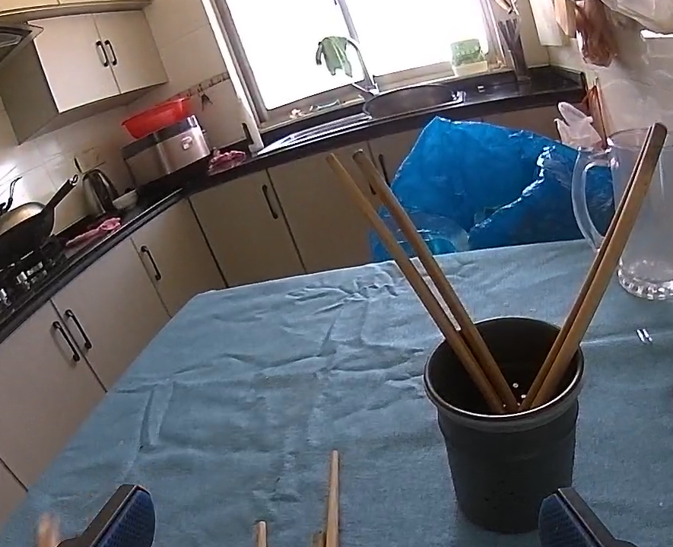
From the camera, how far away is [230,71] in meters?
2.016

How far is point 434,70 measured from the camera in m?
1.884

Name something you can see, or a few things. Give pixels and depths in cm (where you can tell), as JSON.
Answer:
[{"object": "cup", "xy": [506, 430], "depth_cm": 18.6}, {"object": "jug", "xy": [650, 209]}, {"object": "worktop", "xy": [218, 376], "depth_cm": 48.3}, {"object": "bag", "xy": [476, 186], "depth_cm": 79.4}]

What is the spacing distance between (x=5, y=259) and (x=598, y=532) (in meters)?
1.566

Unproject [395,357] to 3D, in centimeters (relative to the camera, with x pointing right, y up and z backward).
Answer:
(5.3, -7.6, -41.9)

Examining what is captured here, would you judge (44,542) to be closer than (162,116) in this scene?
Yes

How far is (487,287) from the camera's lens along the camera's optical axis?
1.573ft

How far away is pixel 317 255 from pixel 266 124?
2.823 feet

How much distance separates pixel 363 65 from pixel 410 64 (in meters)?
0.291

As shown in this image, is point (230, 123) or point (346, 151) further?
point (230, 123)

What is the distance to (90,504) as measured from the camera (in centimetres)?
34.8

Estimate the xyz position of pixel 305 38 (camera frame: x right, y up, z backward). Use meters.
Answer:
(-0.146, 1.104, -1.979)

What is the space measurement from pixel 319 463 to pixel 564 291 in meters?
0.293

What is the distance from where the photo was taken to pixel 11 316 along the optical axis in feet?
3.163

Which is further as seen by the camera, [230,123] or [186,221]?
[230,123]

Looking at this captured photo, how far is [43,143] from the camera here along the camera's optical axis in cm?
168.9

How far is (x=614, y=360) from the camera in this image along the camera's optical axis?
321 millimetres

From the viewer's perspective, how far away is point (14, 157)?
1536 mm
